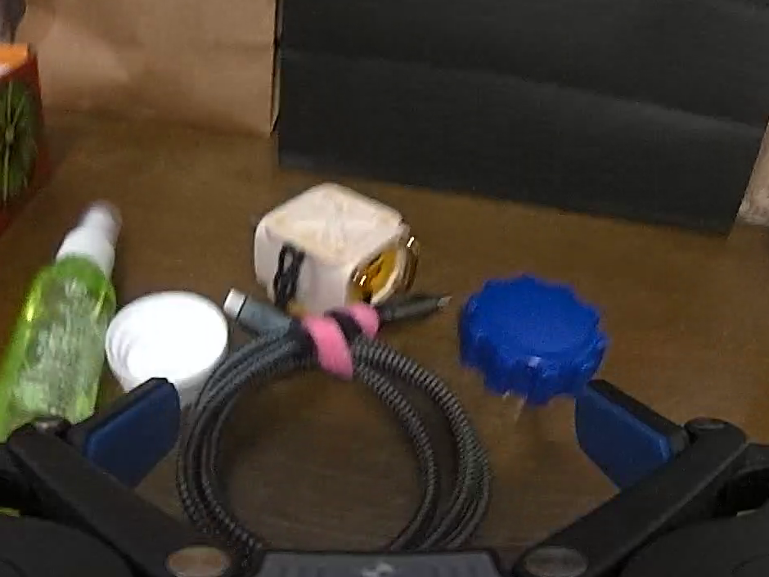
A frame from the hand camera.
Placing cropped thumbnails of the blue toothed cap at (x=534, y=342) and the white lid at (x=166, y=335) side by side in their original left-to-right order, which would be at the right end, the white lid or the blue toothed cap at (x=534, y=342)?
the blue toothed cap
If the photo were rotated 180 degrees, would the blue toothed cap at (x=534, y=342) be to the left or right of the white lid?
left
